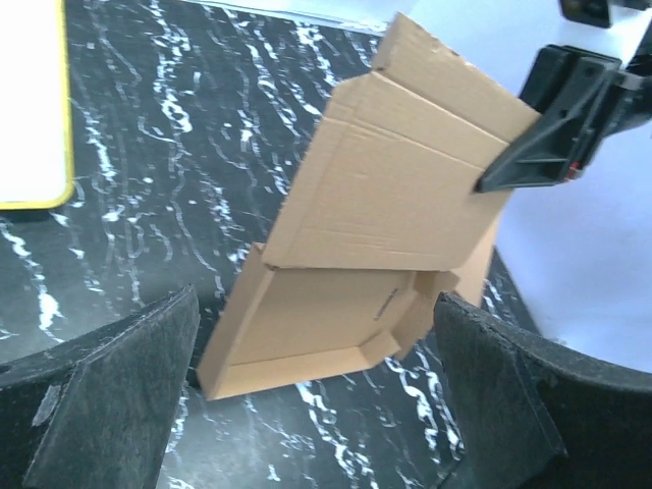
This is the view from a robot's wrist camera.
[request] What's the depth to the surface at 429,117? Round it.
[reply] The surface at 429,117 sits about 10 inches away.
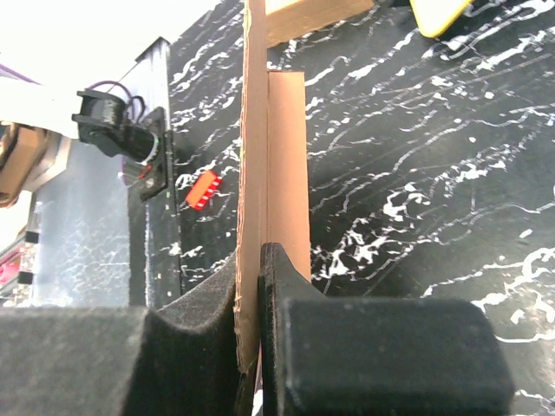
[request] What's the depth to the surface at 427,243? Round it.
[reply] The surface at 427,243 sits about 13 inches away.
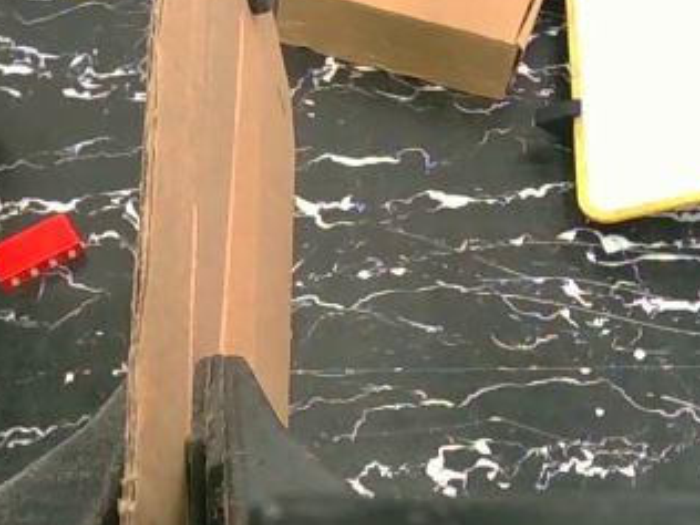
[request] What's the depth to the surface at 402,107? Round it.
[reply] The surface at 402,107 sits about 25 inches away.
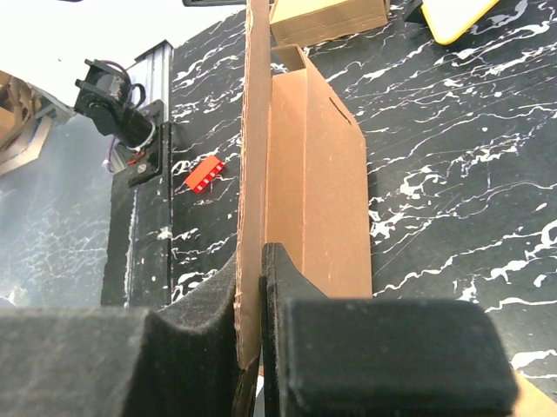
[request] What's the depth to the surface at 68,180? Round it.
[reply] The surface at 68,180 sits about 28 inches away.
